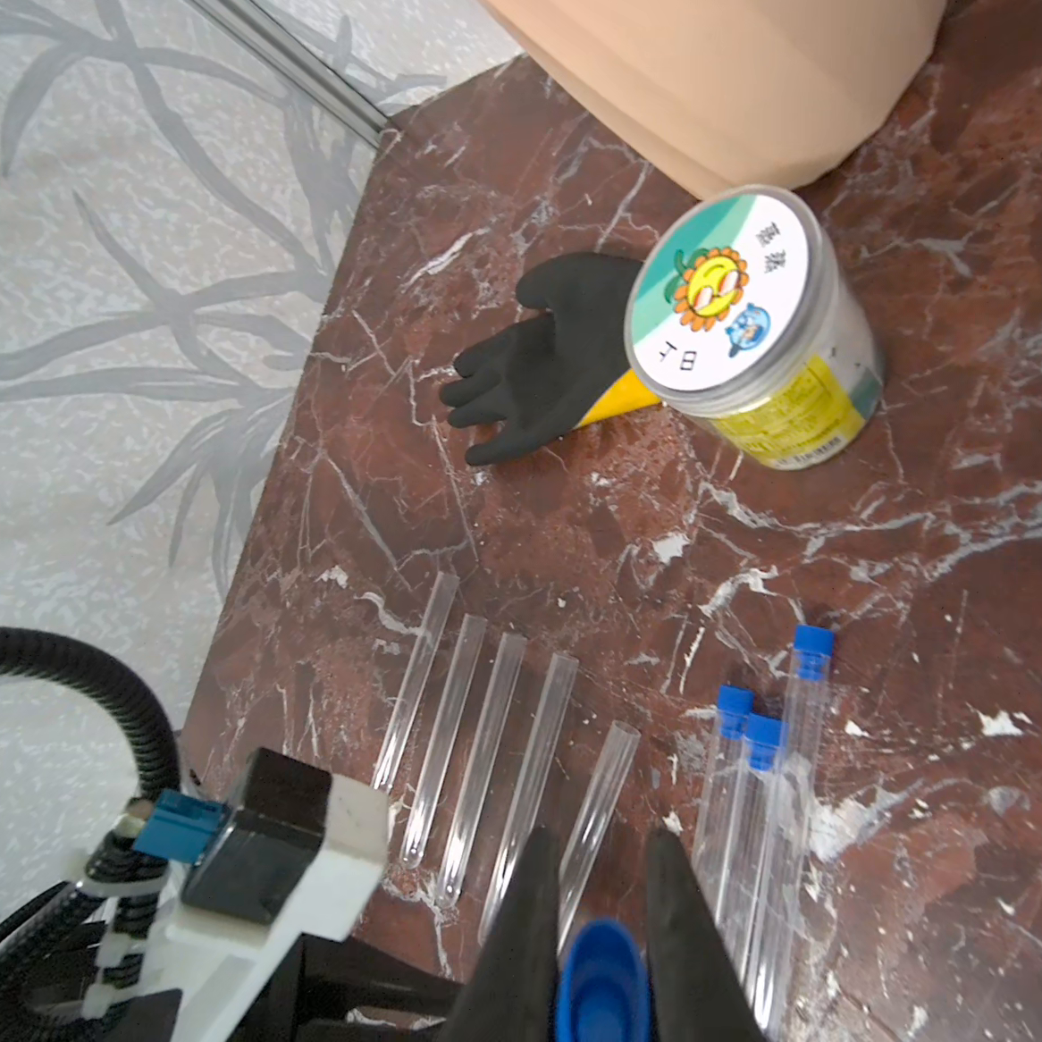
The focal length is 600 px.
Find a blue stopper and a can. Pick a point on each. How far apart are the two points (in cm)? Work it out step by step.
Blue stopper: pixel (602, 1006), depth ≈ 7.6 cm
Can: pixel (752, 347), depth ≈ 21.4 cm
Gap across the image ≈ 12.5 cm
Depth gap = 21.4 − 7.6 = 13.8 cm
Straight-line distance = √(gap across the image² + depth gap²) = √(12.5² + 13.8²) = 18.6 cm
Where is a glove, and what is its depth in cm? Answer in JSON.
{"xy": [549, 377], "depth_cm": 38.6}
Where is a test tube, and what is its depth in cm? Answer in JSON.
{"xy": [441, 597], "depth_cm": 42.2}
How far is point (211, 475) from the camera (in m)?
0.68
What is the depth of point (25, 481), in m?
0.58
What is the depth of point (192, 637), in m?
0.70
